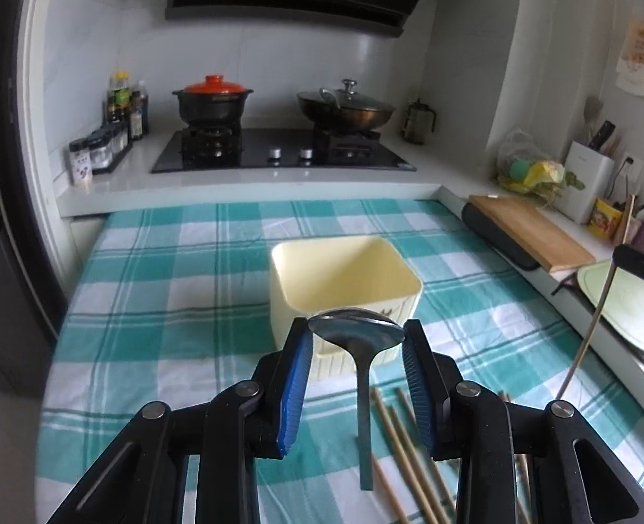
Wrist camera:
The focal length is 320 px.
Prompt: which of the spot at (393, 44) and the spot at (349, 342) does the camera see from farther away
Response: the spot at (393, 44)

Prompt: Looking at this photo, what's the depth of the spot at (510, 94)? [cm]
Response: roughly 81.9 cm

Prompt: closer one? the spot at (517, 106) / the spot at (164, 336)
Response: the spot at (164, 336)

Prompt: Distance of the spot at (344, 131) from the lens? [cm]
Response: roughly 94.1 cm

